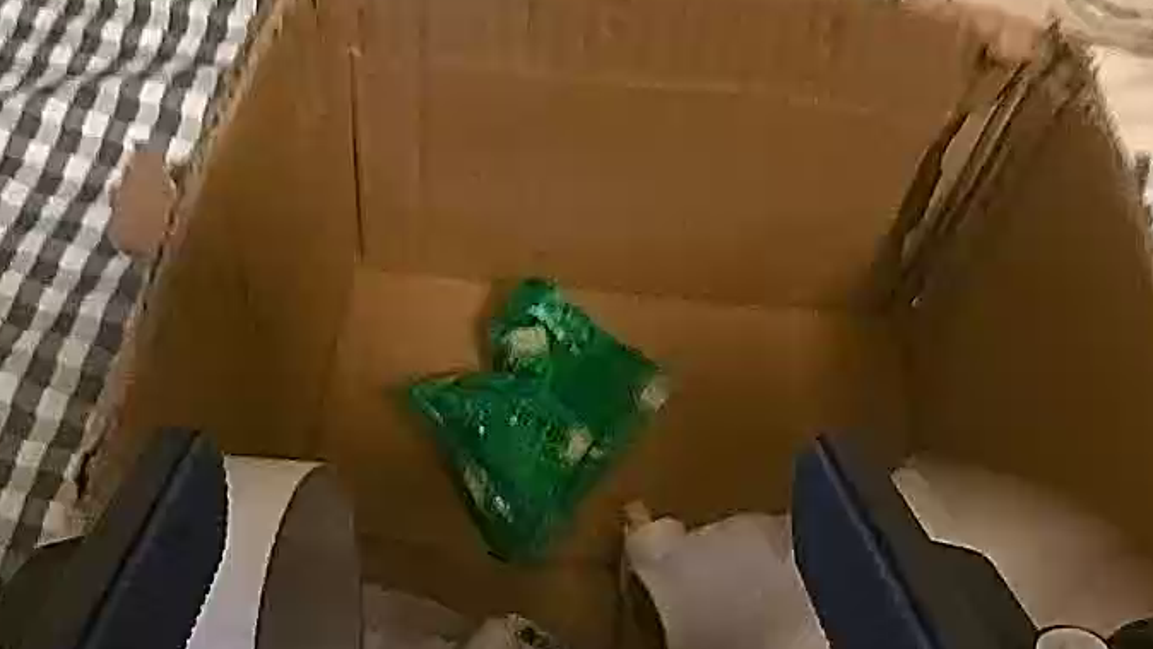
Would a ruler show the green packet at (539,416) as wider than 9 cm?
(A) Yes (B) No
Answer: (B)
how far is the green packet at (539,416) from the cardboard box at (685,96) in real life
(A) 49.7 cm (B) 17.7 cm (C) 29.7 cm (D) 10.6 cm
Answer: (D)
